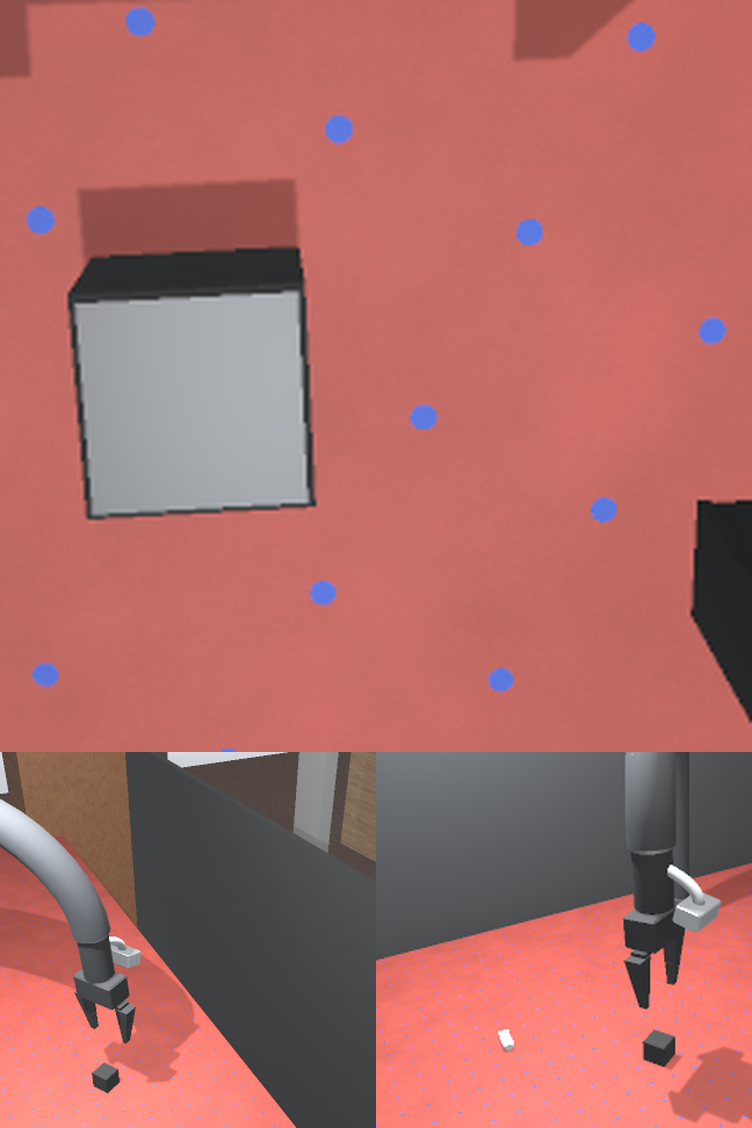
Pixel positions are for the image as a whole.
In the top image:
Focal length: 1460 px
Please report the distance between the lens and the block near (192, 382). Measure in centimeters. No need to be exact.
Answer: 21 cm
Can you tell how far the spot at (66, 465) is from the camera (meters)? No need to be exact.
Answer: 0.24 m
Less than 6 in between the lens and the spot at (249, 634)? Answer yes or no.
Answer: No
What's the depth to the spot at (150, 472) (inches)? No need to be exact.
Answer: 8 in
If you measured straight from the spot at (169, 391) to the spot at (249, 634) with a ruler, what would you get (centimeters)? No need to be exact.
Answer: 6 cm
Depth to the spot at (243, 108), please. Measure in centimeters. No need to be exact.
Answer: 23 cm
